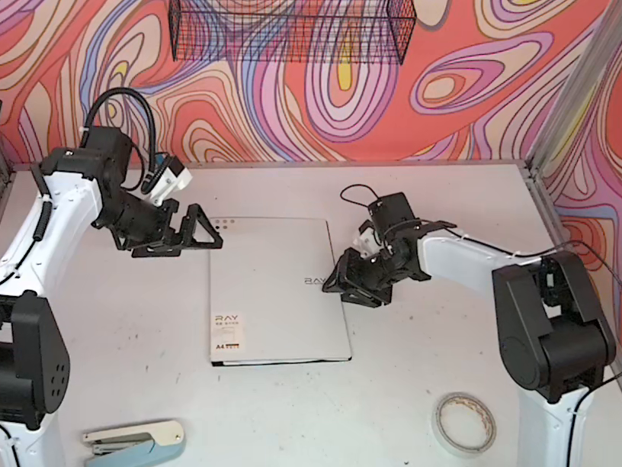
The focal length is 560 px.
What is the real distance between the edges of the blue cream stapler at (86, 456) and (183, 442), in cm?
14.5
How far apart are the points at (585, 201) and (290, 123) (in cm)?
61.2
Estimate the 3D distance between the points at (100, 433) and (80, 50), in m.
0.69
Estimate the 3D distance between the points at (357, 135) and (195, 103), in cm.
36.2
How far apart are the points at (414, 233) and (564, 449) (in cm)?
31.1
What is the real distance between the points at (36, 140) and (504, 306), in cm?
100.0
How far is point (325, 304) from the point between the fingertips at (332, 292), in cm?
2.4
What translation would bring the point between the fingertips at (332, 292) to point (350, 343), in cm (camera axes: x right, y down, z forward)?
2.1, 7.8, -6.0
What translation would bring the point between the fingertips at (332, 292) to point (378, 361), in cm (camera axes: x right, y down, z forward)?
6.6, 10.7, -7.1
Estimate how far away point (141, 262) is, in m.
1.09
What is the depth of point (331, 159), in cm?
127.4
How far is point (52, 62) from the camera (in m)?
1.08
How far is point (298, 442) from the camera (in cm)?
85.6
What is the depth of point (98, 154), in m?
0.66
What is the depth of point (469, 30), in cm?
105.0
